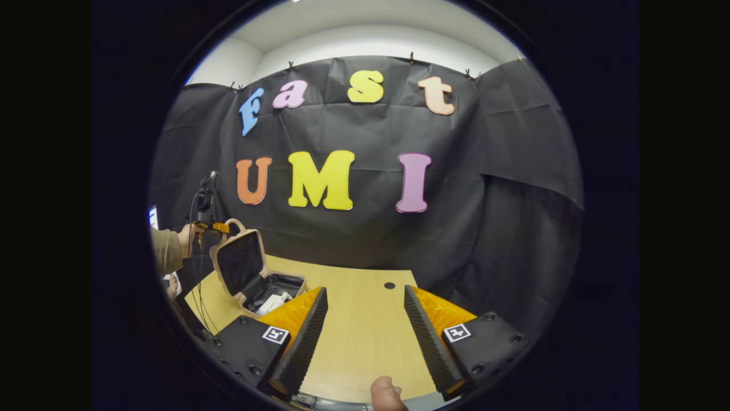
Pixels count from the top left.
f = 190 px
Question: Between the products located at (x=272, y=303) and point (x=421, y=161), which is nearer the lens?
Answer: products located at (x=272, y=303)

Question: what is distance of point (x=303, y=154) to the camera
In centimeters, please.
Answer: 84.2

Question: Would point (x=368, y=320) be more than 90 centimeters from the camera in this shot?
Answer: Nope.

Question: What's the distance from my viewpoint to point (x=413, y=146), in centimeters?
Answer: 79.3

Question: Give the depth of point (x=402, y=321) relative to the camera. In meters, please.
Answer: 0.537

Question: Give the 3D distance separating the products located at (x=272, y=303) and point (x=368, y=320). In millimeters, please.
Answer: 378

